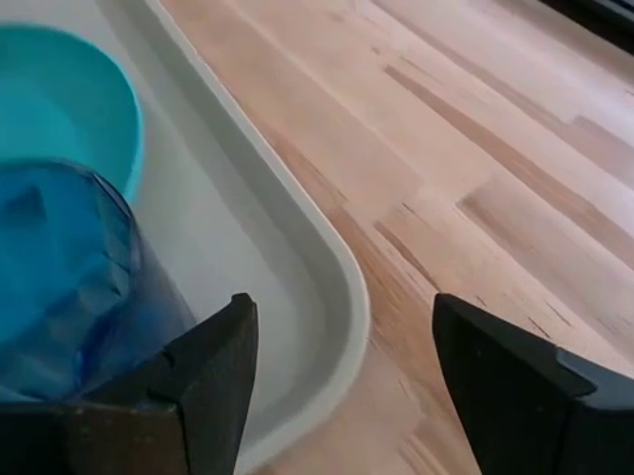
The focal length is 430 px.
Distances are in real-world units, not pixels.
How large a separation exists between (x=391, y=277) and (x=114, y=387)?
19.3cm

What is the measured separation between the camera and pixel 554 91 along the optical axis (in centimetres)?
29.7

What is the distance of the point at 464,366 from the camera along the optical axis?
0.293 feet

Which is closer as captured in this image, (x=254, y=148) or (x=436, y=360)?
(x=436, y=360)

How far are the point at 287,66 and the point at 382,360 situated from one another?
219 millimetres

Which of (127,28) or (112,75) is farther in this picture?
(127,28)

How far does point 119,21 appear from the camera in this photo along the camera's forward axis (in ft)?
1.122

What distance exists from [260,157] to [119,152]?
94 millimetres

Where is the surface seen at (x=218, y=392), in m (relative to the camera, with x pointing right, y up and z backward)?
(-0.017, -0.026, -0.072)

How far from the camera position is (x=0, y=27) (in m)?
0.296

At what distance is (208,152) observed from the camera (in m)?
0.279

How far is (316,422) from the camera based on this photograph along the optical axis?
0.648 feet

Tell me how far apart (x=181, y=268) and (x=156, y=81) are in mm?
150

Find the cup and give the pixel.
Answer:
(25, 292)

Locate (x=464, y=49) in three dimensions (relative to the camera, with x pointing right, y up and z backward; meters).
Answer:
(0.108, 0.138, -0.318)

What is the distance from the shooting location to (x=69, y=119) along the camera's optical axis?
0.959 ft

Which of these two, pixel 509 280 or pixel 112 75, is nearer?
pixel 509 280

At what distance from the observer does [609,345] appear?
0.221 meters
